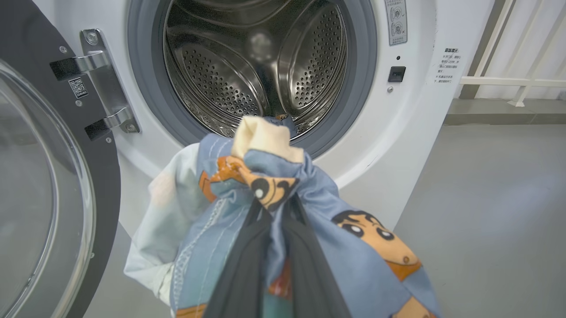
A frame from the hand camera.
> Would the point at [138, 50] be farther from the viewpoint than the point at [516, 44]? Answer yes or no.
No
> Could you estimate how far the hinge at [104, 84] is from the camera? Round it.
0.27 m
> Is the point at [390, 203] or is the point at [495, 120] the farther one from the camera?
The point at [495, 120]
> What's the distance to the point at [434, 108] from the camera position? Round it.
0.33 m
> Report the depth value at the point at [349, 113]. Round it.
0.34 m
> How far is the point at [506, 27] from me, looking through this camera? Round it.
1.05 m
